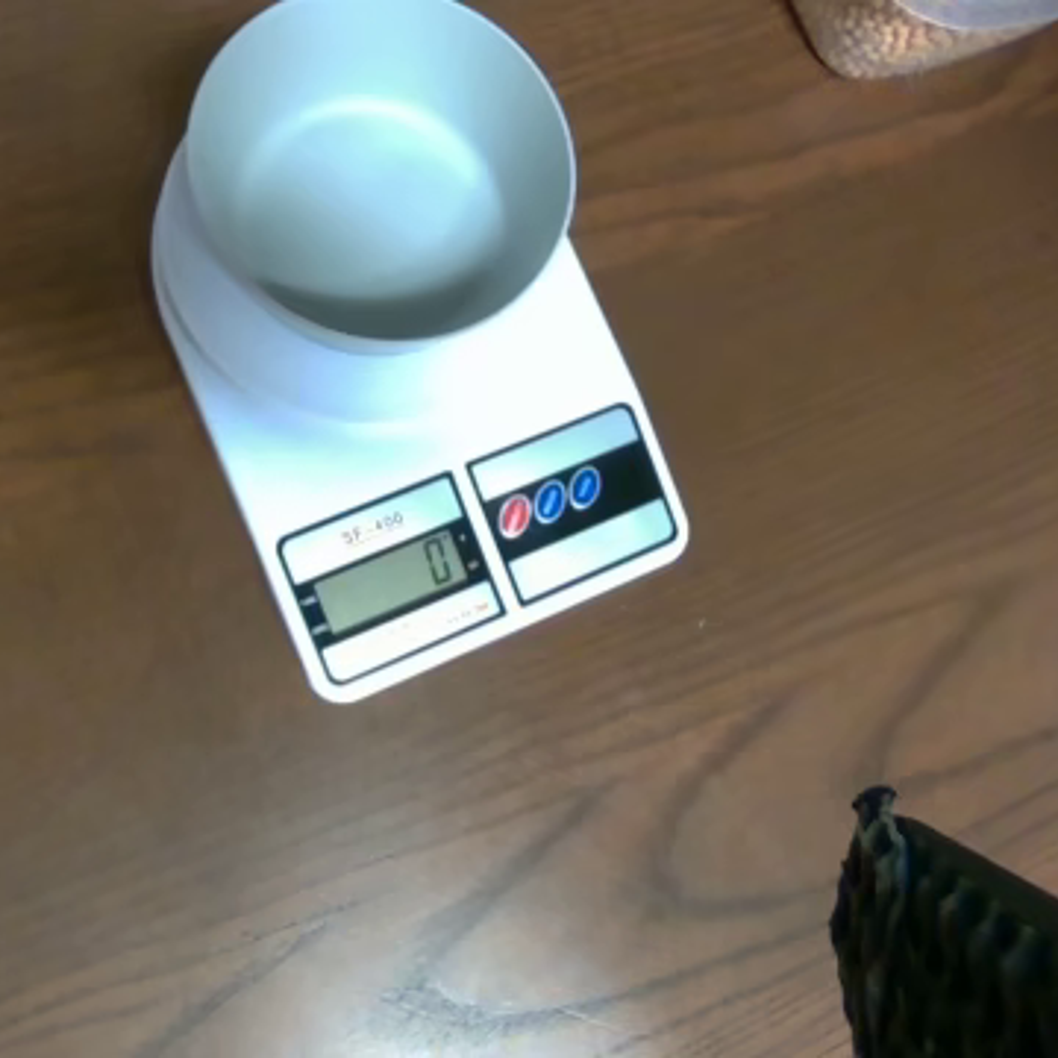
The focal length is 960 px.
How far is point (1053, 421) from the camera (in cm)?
40.8
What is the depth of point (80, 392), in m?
0.349
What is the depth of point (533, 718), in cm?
35.5
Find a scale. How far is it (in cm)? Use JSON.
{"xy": [442, 468], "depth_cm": 34.2}
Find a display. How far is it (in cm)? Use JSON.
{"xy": [415, 571], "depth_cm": 33.8}
